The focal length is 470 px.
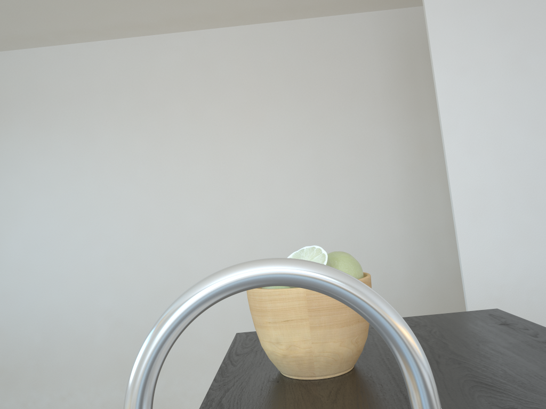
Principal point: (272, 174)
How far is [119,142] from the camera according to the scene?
344 cm

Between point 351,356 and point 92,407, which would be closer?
point 351,356

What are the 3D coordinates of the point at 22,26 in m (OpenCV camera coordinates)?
(-1.69, -1.00, 3.19)

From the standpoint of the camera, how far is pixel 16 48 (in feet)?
11.5

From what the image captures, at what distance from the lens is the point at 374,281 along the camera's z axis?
3270 millimetres

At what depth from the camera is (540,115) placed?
2002mm

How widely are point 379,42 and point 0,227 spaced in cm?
306

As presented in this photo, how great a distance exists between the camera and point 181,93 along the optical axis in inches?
137

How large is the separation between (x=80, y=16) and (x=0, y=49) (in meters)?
0.86

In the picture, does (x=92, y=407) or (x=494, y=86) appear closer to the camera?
(x=494, y=86)

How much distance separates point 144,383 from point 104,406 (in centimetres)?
354

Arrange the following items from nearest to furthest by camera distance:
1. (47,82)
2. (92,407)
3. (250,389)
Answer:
(250,389)
(92,407)
(47,82)

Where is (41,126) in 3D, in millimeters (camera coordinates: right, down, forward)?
(-1705, -356, 3473)

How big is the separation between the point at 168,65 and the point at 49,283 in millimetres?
1782

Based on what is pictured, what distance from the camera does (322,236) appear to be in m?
3.32

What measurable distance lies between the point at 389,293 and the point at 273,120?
1.46m

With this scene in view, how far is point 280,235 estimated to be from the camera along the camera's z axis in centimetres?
333

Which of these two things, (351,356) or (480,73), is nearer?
(351,356)

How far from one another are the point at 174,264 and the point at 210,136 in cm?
95

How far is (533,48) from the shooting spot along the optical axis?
2037 mm

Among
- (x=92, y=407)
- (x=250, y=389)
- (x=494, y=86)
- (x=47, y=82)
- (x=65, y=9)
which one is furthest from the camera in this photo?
(x=47, y=82)

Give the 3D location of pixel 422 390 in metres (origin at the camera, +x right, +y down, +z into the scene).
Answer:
(0.07, 0.10, 0.21)

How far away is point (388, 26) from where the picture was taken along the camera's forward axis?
3473 mm
